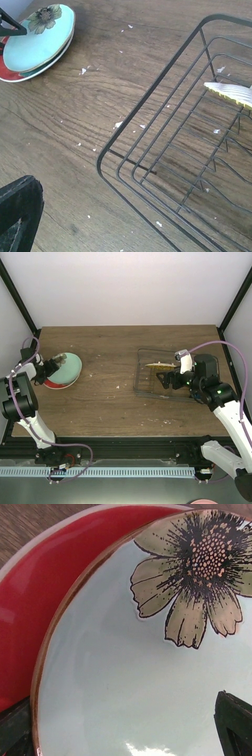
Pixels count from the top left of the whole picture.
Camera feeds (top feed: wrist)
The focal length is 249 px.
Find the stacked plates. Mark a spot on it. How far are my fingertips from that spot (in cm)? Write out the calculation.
Where the fingertips would meet: at (157, 191), depth ~ 9.5 cm
Stacked plates: at (40, 45), depth ~ 56.4 cm
Ahead = object depth - fingertip depth = 56.4 - 9.5 = 46.9 cm
Right of the fingertips ~ -26.0 cm
Down from the fingertips ~ -16.4 cm
Distance = sqrt(ahead**2 + right**2 + down**2) = sqrt(46.9**2 + (-26.0)**2 + (-16.4)**2) = 56.1 cm
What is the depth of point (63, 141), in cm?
43.9
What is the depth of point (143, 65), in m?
0.474
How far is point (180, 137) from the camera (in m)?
0.379
